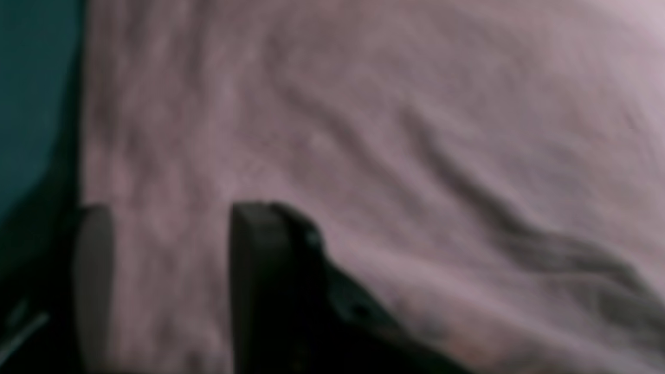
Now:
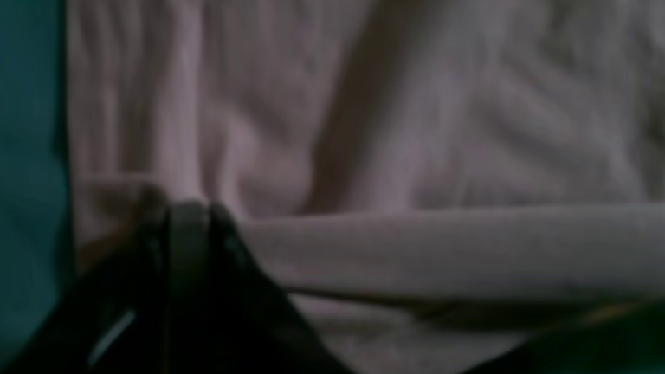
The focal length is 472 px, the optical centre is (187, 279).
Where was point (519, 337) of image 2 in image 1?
hidden
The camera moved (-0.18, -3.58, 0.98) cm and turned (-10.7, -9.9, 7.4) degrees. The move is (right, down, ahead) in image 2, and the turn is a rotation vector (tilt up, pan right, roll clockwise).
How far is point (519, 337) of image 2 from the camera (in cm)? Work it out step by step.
Match in image 1: hidden, so can't triangulate
Depth ≈ 18.8 cm
